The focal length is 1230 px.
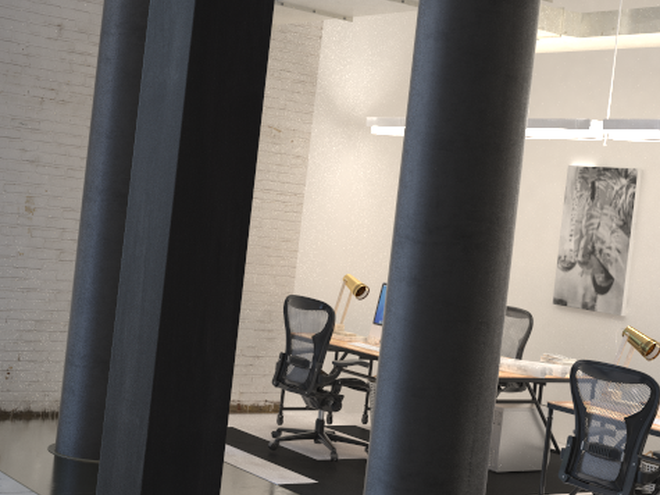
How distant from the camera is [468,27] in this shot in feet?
17.0

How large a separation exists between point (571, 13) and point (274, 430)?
3.78m

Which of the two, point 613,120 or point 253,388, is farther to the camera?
point 253,388

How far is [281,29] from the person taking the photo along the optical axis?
32.6 ft

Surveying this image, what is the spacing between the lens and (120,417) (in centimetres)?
213

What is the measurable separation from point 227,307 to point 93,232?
5.71 meters

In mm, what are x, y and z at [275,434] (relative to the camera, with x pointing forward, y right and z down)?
(9022, -399, 1364)

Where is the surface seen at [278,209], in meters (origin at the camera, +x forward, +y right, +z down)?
(10.07, -0.42, -0.31)

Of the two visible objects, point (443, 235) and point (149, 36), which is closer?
point (149, 36)

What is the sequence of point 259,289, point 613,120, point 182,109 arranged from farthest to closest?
point 259,289 → point 613,120 → point 182,109

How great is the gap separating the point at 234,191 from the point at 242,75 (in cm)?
20

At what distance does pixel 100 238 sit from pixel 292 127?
2.83 m

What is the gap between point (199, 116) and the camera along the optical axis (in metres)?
2.05

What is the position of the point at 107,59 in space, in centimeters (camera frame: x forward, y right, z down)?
(768, -140, -118)

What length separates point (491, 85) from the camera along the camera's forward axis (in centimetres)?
519

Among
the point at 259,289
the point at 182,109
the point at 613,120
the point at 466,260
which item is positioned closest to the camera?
the point at 182,109

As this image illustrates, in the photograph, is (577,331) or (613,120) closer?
(613,120)

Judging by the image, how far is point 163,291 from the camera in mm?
2044

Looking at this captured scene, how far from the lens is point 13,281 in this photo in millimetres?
8723

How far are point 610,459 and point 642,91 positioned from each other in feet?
14.4

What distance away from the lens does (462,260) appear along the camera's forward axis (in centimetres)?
520

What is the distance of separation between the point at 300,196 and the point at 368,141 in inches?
33.4

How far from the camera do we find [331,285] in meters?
10.5
